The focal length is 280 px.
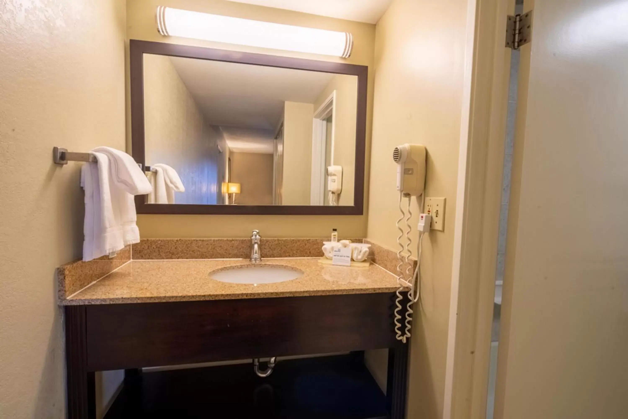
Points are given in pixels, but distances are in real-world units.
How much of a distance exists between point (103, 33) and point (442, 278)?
1.59 metres

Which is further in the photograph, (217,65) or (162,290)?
(217,65)

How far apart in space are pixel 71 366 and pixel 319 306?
2.71ft

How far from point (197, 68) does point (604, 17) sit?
1.59 meters

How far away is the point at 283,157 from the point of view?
152 cm

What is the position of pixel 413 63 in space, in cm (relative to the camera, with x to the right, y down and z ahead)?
(41, -61, 116)

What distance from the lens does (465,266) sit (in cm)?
85

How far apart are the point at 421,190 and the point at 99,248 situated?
115cm

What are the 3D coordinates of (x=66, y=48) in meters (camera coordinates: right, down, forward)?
(-0.77, -0.50, 0.88)

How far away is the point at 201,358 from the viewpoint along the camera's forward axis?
3.22 ft

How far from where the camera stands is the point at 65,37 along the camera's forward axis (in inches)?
34.4

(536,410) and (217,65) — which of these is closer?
(536,410)

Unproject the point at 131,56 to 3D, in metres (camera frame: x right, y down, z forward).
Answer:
(-0.86, -0.72, 1.33)

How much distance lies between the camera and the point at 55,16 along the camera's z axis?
82 cm

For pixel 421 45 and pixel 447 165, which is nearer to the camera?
pixel 447 165

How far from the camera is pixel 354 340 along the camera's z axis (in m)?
1.09

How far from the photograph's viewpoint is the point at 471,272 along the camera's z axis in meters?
0.86

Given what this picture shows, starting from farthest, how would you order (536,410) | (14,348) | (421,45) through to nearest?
(421,45)
(536,410)
(14,348)

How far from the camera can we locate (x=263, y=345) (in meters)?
1.02

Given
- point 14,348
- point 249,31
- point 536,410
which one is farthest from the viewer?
point 249,31

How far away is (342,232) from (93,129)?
1217mm

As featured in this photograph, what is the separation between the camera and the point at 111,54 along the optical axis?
119 centimetres

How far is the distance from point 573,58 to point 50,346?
179cm
